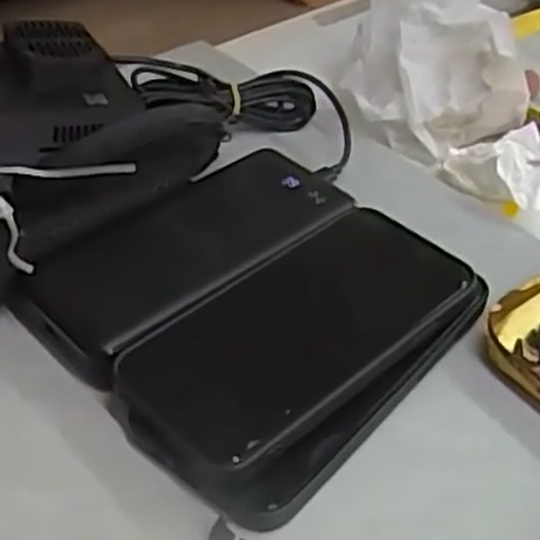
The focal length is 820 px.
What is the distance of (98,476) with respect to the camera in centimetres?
32.1

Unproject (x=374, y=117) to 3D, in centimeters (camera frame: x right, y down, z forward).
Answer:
(6.4, -9.3, 49.8)

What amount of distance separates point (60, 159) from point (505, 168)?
0.23 m

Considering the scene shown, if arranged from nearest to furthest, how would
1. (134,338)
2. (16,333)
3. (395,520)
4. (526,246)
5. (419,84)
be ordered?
(395,520)
(134,338)
(16,333)
(526,246)
(419,84)

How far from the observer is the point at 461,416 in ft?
1.10

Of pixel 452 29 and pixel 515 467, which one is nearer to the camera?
pixel 515 467

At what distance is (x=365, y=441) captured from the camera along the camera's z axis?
1.060 feet

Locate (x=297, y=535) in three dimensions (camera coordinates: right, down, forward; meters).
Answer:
(0.010, 0.097, 0.295)

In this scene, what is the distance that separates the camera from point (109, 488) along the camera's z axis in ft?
1.04

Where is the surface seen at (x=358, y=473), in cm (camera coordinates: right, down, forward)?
(3.4, 7.9, 31.4)

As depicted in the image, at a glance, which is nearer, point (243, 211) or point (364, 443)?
point (364, 443)

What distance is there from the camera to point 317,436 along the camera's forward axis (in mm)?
314

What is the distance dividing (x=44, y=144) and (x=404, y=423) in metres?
0.21

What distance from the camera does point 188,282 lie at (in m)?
0.37

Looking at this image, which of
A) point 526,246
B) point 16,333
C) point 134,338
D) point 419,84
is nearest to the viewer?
point 134,338

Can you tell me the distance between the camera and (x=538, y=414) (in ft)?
1.09

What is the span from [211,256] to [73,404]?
0.295 feet

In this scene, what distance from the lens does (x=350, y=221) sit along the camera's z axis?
39.5 cm

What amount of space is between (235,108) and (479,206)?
153 mm

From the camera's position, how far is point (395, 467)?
1.035ft

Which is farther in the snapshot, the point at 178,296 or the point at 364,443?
the point at 178,296

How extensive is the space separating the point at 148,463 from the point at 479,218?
231mm

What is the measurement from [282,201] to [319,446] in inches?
5.54
